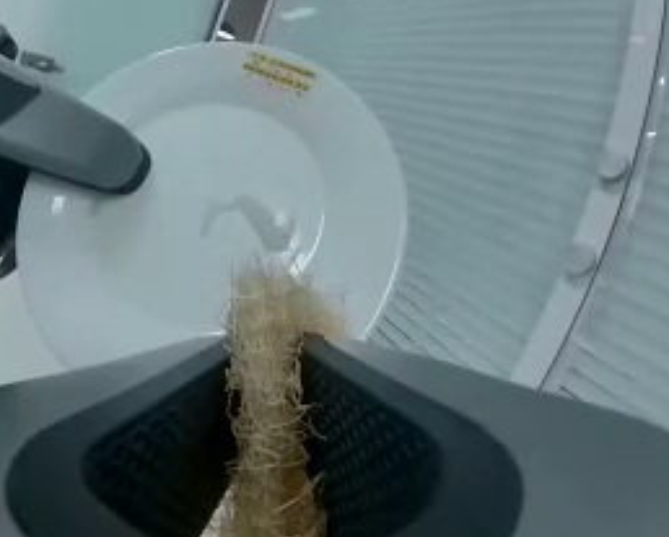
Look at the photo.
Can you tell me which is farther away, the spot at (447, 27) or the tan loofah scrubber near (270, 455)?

The spot at (447, 27)

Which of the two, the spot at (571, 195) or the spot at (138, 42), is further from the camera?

The spot at (138, 42)

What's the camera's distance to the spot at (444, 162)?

54.0 centimeters

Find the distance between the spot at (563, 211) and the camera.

40.8 centimeters

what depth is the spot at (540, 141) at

42.7 centimeters

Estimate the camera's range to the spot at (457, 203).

52.1 centimeters

